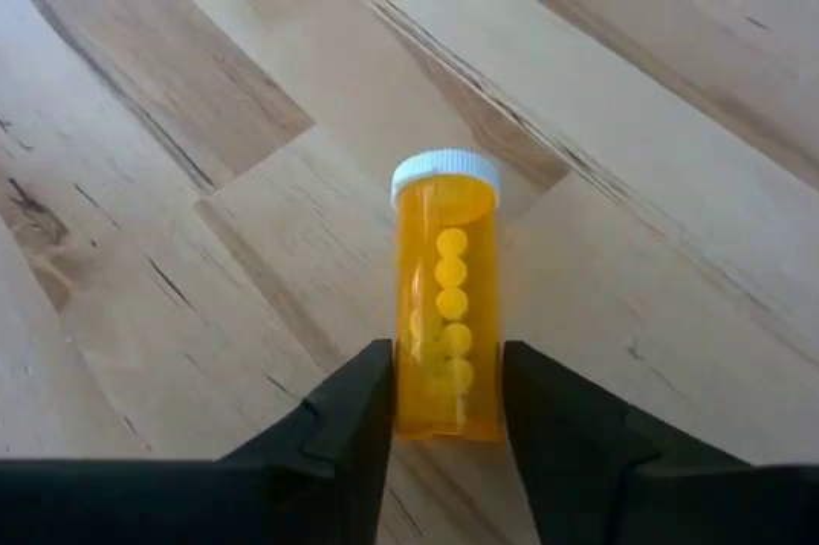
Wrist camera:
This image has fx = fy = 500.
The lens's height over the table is 12 centimeters.
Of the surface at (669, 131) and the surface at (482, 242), the surface at (669, 131) is lower.
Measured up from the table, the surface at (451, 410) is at 2 centimeters.
